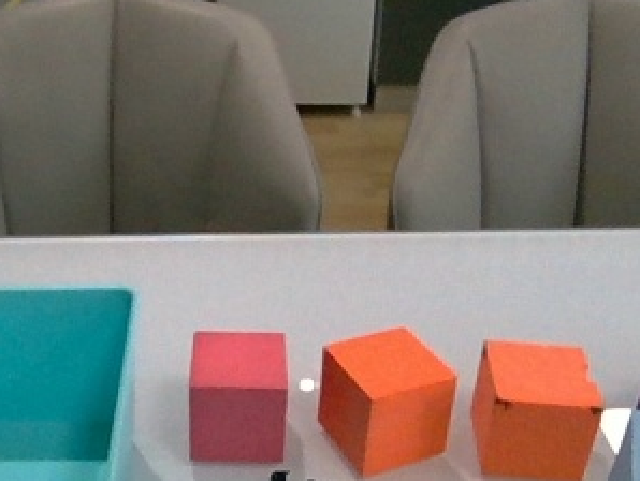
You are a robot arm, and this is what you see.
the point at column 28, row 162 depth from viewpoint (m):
0.969
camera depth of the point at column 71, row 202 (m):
0.994
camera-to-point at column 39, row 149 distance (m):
0.970
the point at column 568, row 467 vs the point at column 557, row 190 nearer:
point at column 568, row 467
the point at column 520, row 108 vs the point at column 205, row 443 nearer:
point at column 205, row 443
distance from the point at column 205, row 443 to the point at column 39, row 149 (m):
0.572
